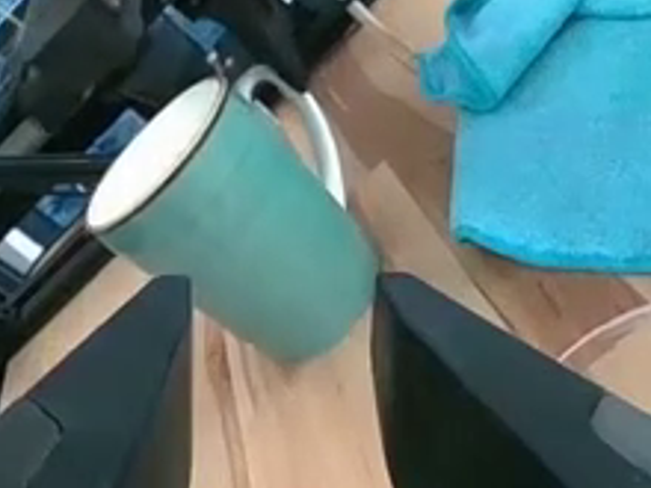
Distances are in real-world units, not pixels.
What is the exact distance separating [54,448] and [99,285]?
737mm

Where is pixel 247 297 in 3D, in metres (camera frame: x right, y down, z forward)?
(-0.037, 0.024, 0.439)

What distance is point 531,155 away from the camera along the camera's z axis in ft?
1.453

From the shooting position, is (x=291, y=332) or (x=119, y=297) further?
(x=119, y=297)

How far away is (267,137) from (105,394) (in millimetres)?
351

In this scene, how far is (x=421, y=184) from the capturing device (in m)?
0.513

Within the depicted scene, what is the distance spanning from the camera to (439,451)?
8.7cm

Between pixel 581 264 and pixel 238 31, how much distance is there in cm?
20.8

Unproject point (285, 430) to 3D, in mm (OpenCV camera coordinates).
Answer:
(-20, 86, 456)

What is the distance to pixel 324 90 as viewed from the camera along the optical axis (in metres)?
0.701

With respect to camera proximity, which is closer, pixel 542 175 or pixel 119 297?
pixel 542 175

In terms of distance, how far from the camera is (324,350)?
0.474m

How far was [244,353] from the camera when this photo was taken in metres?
0.532

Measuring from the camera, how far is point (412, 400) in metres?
0.093

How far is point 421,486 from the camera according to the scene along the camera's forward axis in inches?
3.64

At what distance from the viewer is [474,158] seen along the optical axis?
470 mm

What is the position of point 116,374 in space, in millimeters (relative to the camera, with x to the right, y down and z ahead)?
(-17, 10, 77)

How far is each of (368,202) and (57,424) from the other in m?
0.476

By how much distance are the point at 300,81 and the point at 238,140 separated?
10.4 centimetres

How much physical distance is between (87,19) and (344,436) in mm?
212
